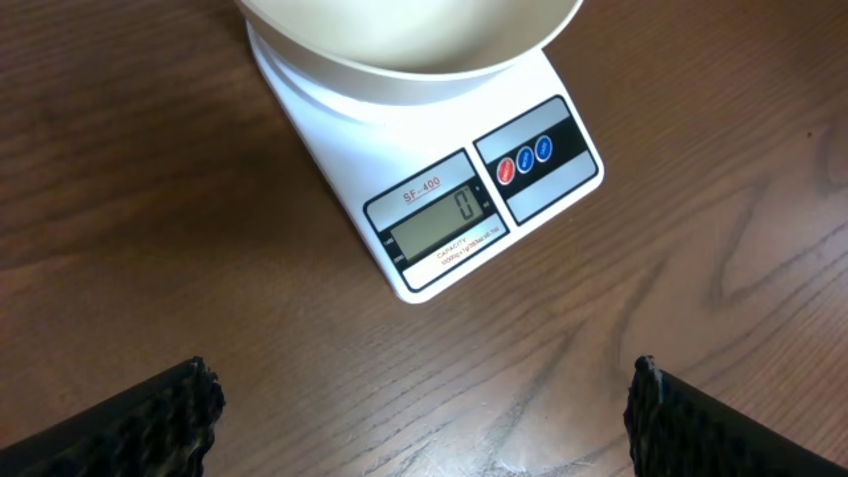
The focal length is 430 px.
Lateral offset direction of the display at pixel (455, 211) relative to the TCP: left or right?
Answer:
right
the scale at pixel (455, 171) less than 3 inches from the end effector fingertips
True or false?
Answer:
False
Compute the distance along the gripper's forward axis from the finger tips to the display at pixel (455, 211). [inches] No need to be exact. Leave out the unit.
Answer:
6
